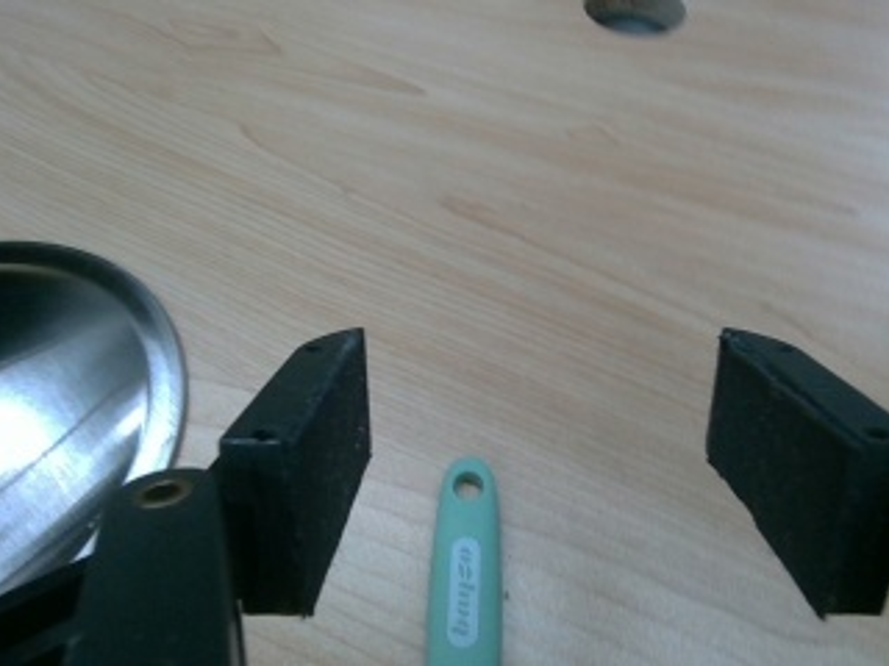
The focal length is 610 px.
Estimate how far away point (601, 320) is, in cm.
19.5
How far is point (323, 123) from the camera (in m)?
0.244
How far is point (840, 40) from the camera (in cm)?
28.1
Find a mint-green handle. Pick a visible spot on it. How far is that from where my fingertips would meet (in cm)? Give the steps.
Where the fingertips would meet: pixel (538, 367), depth ~ 11.2 cm
Mint-green handle: pixel (465, 564), depth ~ 14.5 cm
Forward = object depth - fingertip depth = 14.5 - 11.2 = 3.3 cm
Right of the fingertips ~ -1.5 cm
Down from the fingertips ~ 5.0 cm
Total distance = sqrt(forward**2 + right**2 + down**2) = sqrt(3.3**2 + (-1.5)**2 + 5.0**2) = 6.2 cm
